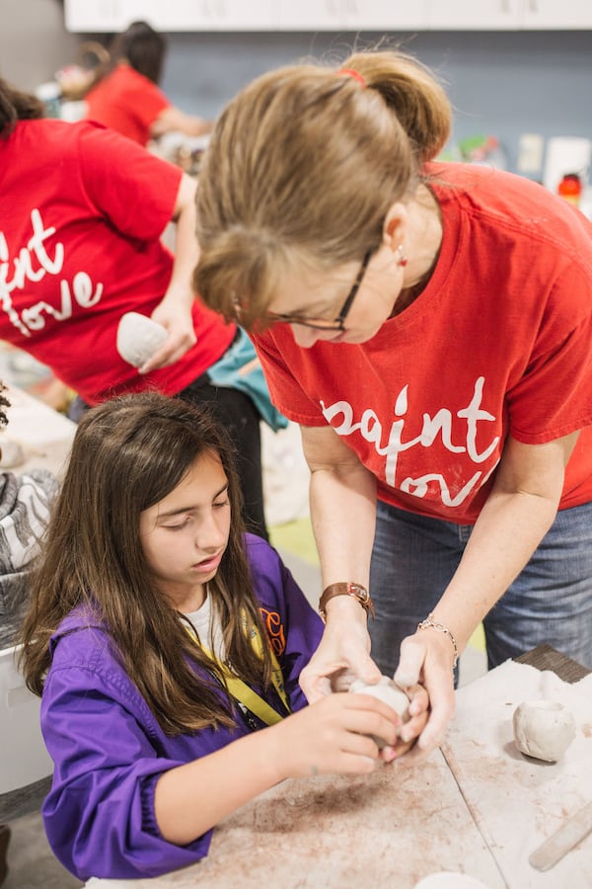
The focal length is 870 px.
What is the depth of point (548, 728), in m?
1.006
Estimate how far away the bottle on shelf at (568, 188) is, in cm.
316.2
